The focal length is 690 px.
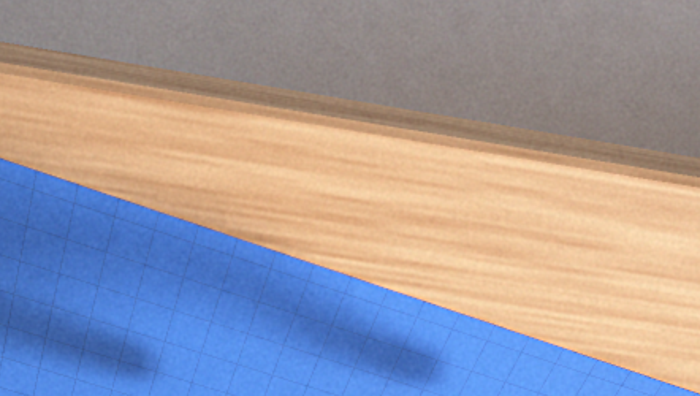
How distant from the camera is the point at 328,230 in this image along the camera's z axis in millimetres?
167

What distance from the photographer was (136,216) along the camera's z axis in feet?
0.543

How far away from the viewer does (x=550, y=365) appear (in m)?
0.177

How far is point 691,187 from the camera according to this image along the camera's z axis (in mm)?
162

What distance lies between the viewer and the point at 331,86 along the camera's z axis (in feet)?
2.553

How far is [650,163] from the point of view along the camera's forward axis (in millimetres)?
169

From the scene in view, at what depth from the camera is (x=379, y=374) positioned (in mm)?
179
